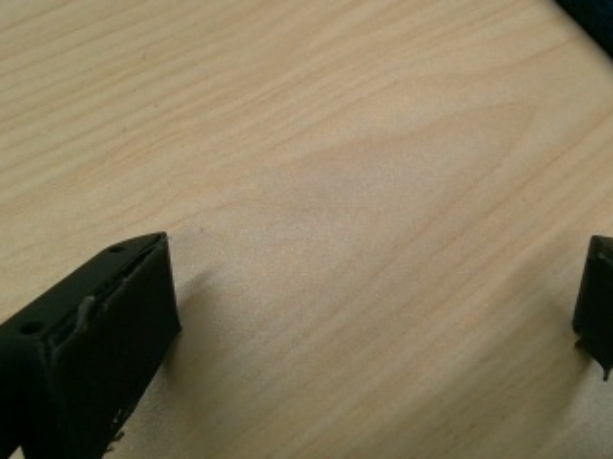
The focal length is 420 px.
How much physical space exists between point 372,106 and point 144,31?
0.08 meters

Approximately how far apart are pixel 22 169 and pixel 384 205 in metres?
0.10

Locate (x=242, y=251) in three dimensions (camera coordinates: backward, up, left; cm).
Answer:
(-11.0, -0.6, 1.6)

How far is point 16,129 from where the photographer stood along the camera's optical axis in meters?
0.13

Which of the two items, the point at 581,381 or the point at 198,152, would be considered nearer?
the point at 581,381

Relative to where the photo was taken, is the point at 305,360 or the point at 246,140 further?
the point at 246,140

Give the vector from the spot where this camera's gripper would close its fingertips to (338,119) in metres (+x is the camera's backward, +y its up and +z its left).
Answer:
(-0.009, 0.040, 0.009)

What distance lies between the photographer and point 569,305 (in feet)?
0.32

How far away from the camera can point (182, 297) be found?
0.11m

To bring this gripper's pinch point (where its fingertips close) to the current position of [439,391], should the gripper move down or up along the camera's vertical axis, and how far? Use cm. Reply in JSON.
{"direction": "down", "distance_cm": 3.0}

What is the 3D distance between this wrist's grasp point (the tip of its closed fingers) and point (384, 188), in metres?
0.02

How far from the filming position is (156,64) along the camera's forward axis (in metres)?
0.14

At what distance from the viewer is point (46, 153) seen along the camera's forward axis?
0.416 feet

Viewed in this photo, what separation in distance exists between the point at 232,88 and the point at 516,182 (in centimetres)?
8.8

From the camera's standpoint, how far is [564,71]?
0.401ft

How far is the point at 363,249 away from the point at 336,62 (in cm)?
6.2

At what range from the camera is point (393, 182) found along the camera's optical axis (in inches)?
4.45

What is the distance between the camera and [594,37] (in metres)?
0.13

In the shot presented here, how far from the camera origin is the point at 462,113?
0.12m

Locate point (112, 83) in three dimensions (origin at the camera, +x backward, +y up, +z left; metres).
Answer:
(-0.134, 0.046, 0.060)

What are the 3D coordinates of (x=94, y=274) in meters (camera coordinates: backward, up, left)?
(-0.074, -0.008, 0.036)

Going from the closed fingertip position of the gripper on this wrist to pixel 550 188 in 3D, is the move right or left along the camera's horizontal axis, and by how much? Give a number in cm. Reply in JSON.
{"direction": "right", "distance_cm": 4.9}

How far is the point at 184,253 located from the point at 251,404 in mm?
42

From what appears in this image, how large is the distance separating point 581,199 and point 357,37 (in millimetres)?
83

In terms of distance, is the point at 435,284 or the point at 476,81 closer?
the point at 435,284
